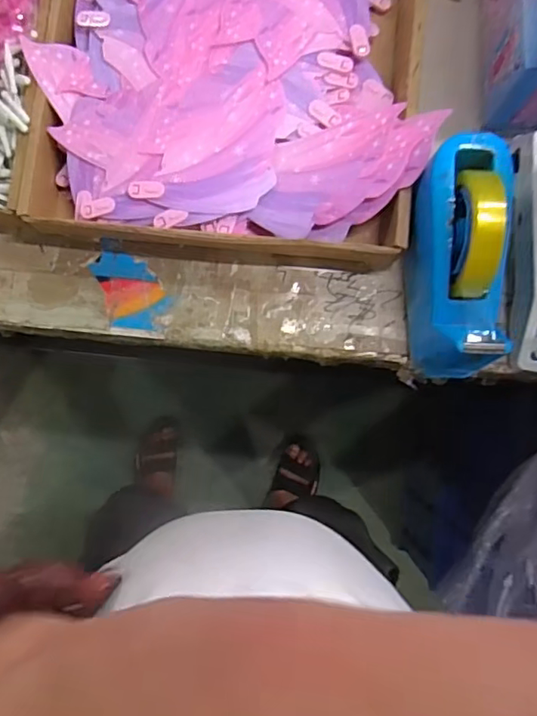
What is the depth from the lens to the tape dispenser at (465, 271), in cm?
49.1
